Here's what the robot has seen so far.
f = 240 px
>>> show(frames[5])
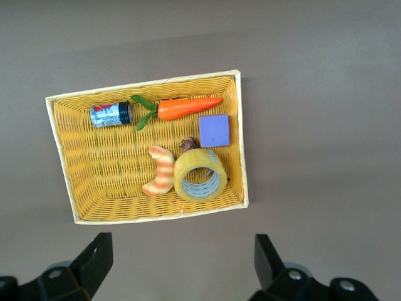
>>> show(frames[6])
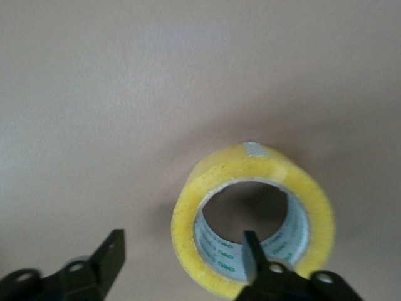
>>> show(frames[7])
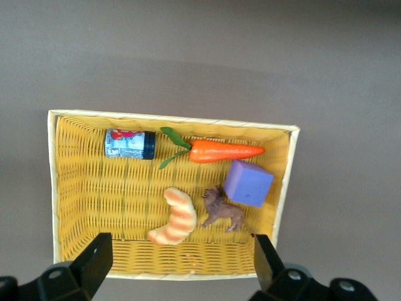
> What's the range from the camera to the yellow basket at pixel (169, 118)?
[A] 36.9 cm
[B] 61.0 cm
A
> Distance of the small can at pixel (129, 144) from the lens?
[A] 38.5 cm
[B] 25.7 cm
A
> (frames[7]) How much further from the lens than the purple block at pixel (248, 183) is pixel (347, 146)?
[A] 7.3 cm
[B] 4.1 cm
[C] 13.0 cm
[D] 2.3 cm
A
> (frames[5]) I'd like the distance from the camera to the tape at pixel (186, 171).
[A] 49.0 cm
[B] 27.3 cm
A
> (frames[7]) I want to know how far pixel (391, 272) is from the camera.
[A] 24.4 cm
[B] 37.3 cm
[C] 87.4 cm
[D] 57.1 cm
D
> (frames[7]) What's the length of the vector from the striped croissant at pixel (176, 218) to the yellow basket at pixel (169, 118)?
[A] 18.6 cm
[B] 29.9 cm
A
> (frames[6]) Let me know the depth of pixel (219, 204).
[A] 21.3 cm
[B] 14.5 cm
A
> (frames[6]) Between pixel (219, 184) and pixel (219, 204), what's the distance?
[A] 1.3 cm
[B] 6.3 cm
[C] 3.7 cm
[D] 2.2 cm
B
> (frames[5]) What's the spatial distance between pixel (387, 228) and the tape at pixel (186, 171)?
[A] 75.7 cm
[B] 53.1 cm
B
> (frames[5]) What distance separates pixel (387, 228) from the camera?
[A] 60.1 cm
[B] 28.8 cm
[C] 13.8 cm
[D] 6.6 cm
A
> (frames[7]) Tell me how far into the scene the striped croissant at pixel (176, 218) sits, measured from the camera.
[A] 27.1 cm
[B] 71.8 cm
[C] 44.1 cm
C
